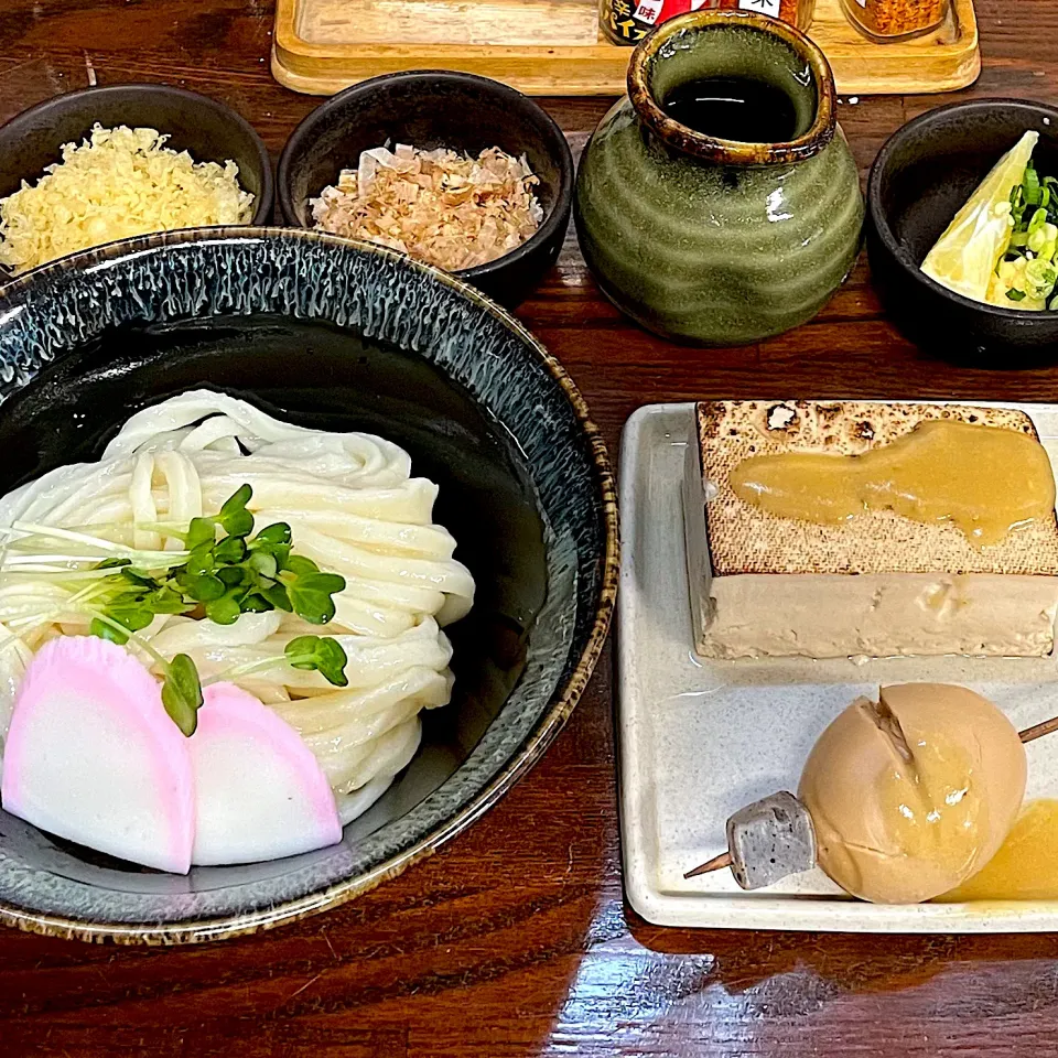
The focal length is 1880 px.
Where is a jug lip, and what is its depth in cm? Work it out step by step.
Pixel: (716, 143)
Edge pixels: (628, 71), (835, 115)
Size in pixels = √((835 − 628)² + (115 − 71)²) = 212 px
Physical size ≈ 5.9 cm
Distance from the camera = focal length × physical size / size in pixels = 1880 × 5.9 / 212 = 52.3 cm
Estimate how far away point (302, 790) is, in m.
0.434
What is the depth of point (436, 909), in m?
0.489
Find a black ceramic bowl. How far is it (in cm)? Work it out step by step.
Pixel: (429, 129)
Edge pixels: (305, 118), (572, 193)
Size in pixels = √((572 − 305)² + (193 − 118)²) = 277 px
Physical size ≈ 8.7 cm
Distance from the camera = focal length × physical size / size in pixels = 1880 × 8.7 / 277 = 59.0 cm
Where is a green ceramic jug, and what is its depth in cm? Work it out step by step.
Pixel: (721, 193)
Edge pixels: (708, 342), (731, 11)
Size in pixels = √((731 − 708)² + (342 − 11)²) = 332 px
Physical size ≈ 9.6 cm
Distance from the camera = focal length × physical size / size in pixels = 1880 × 9.6 / 332 = 54.4 cm
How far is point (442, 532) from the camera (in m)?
0.481
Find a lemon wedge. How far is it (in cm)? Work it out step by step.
Pixel: (980, 227)
Edge pixels: (949, 289), (1030, 132)
Size in pixels = √((1030 − 949)² + (289 − 132)²) = 177 px
Physical size ≈ 5.4 cm
Distance from the camera = focal length × physical size / size in pixels = 1880 × 5.4 / 177 = 57.4 cm
